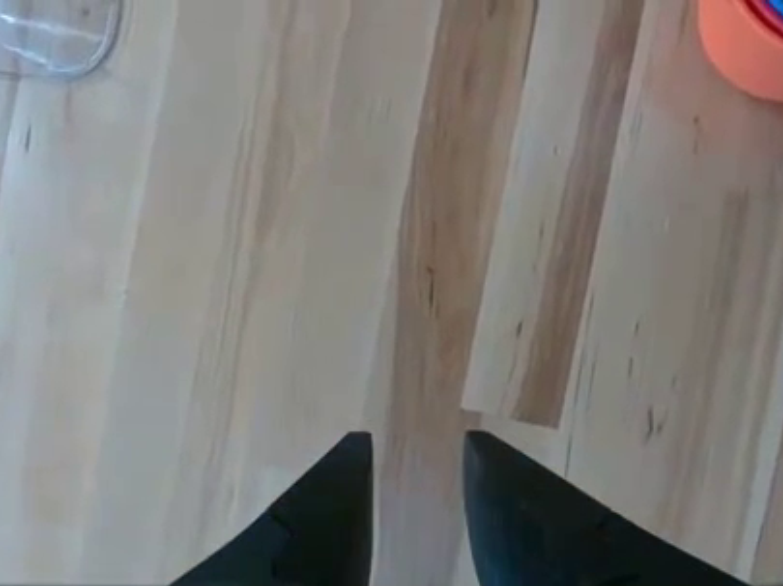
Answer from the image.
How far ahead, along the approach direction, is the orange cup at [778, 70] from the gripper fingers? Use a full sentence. The forward distance from the fingertips along the approach axis to the orange cup at [778, 70] is 15.5 centimeters.
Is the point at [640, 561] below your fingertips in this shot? Yes.
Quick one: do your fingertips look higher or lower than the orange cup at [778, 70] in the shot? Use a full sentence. In the shot, the fingertips appear lower than the orange cup at [778, 70].
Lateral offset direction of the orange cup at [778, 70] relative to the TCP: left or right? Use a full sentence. To bring the tool in line with the orange cup at [778, 70], nudge it right.
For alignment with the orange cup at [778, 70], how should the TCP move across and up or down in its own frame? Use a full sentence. To line the gripper up with the orange cup at [778, 70] in its own frame, it should move 14.1 centimeters right and 7.6 centimeters up.
